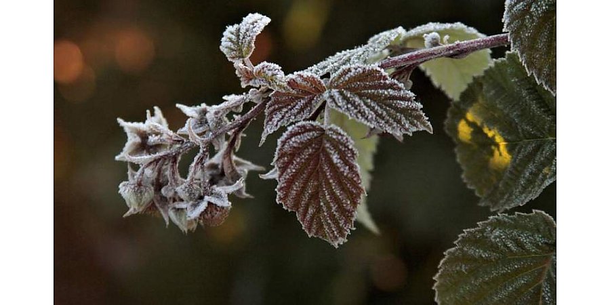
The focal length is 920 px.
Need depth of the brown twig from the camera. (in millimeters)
316
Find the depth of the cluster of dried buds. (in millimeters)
319
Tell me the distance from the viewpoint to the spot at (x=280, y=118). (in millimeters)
298
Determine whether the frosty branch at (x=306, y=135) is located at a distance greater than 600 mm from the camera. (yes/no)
no
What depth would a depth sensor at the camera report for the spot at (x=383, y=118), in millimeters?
291
